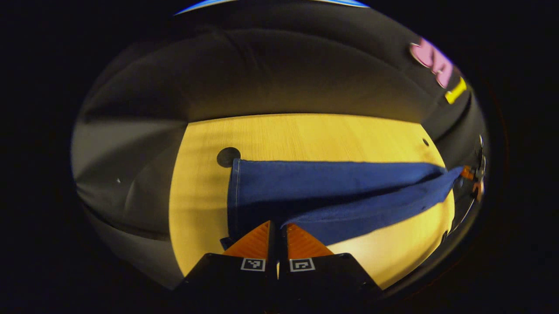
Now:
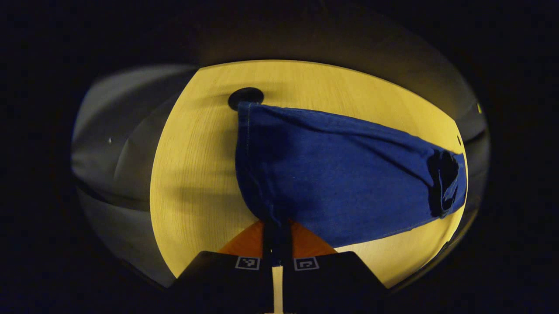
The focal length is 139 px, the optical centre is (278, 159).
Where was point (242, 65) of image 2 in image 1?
[222, 123]
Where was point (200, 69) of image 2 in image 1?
[189, 124]
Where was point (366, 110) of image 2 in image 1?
[314, 148]
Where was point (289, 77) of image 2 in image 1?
[257, 132]
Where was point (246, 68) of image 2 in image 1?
[226, 125]
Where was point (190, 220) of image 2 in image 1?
[203, 236]
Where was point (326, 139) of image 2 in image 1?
[283, 176]
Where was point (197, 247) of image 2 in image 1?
hidden
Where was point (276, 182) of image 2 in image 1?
[255, 206]
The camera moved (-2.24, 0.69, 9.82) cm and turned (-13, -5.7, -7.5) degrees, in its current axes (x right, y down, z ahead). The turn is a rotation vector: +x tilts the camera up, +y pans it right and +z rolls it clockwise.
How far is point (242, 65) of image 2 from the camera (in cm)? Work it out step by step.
Same point in image 1: (222, 123)
Lens distortion: too large to triangulate
Depth by eye ≈ 19.0 cm
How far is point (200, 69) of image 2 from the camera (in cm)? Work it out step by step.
Same point in image 1: (189, 124)
Lens distortion: too large to triangulate
Depth by eye ≈ 19.4 cm
